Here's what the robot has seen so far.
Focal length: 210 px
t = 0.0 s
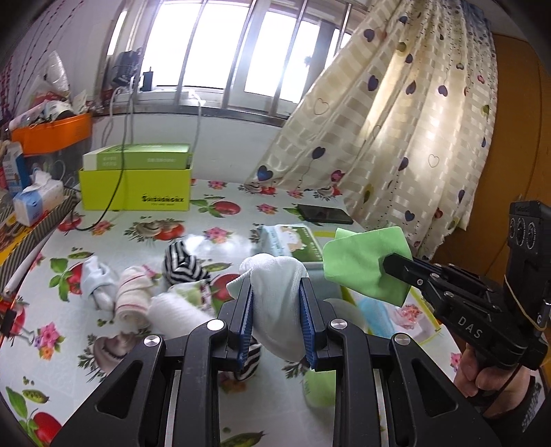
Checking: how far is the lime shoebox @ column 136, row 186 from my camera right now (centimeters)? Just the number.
36.5

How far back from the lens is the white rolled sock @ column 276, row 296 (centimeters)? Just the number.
10.8

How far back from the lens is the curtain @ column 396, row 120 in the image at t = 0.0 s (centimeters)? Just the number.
54.8

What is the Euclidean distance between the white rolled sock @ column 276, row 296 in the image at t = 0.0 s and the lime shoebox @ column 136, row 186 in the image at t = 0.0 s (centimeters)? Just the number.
40.5

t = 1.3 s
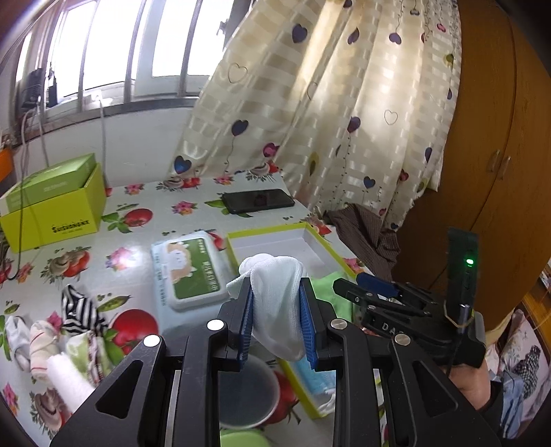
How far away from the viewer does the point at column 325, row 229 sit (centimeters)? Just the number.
43.5

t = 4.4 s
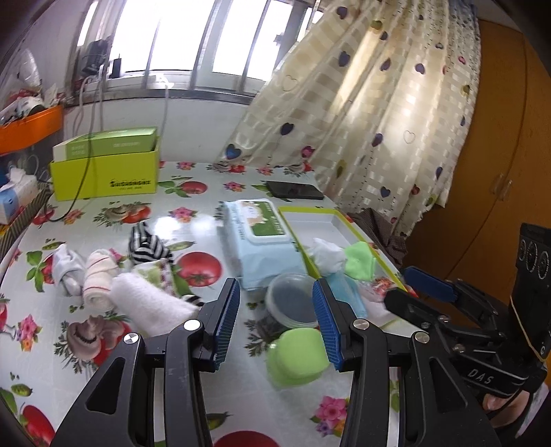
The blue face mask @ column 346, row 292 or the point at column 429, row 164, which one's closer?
blue face mask @ column 346, row 292

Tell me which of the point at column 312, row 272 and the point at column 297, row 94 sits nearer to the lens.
point at column 312, row 272

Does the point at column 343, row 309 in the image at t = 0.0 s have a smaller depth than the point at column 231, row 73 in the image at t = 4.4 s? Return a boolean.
true

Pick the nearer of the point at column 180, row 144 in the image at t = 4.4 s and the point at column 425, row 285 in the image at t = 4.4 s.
point at column 425, row 285 in the image at t = 4.4 s

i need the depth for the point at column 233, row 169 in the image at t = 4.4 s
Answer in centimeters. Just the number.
60.7

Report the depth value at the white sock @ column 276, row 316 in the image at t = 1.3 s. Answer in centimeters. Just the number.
10.3

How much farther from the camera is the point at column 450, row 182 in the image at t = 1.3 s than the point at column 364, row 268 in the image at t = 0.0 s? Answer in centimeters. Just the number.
46.1

